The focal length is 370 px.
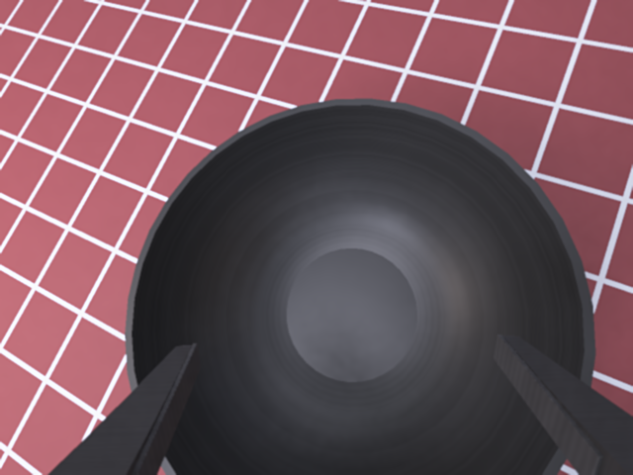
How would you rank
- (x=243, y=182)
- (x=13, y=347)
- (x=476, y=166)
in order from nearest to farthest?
(x=476, y=166), (x=243, y=182), (x=13, y=347)

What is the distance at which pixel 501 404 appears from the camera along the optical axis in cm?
13.6

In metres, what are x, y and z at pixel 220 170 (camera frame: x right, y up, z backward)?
(-0.042, 0.029, -0.162)

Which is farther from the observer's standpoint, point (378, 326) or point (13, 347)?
point (13, 347)

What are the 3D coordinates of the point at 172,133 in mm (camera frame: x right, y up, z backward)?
(-93, 68, -240)

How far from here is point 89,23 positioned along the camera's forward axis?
0.284 m

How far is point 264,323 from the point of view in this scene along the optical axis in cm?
18.8

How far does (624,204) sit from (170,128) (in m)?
0.256

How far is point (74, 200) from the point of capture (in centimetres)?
24.2

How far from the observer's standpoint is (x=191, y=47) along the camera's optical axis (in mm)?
256

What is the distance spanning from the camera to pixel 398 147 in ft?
0.529

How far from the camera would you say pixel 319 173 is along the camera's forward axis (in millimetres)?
180

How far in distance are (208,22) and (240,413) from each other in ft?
0.823

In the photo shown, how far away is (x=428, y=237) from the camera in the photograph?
17.6 centimetres

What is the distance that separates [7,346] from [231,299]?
0.508 feet

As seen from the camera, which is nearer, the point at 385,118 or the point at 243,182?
the point at 385,118

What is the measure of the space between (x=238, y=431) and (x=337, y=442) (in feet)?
0.139
